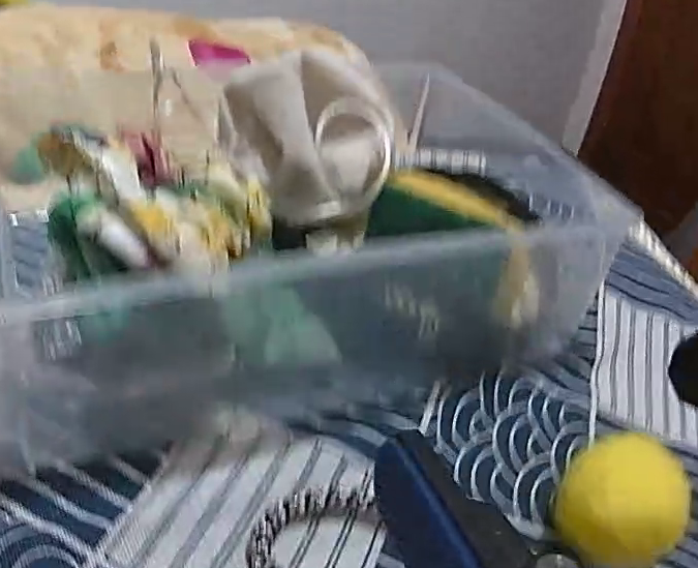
- pixel (118, 309) camera distance: 147 mm.
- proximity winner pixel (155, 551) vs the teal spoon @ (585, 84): No teal spoon in this image.
- distance from camera to the yellow felt ball: 180 mm.
- depth reading for pixel (363, 491): 205 mm.
- pixel (403, 80) / the white cloth @ (290, 131) distance: 121 mm.
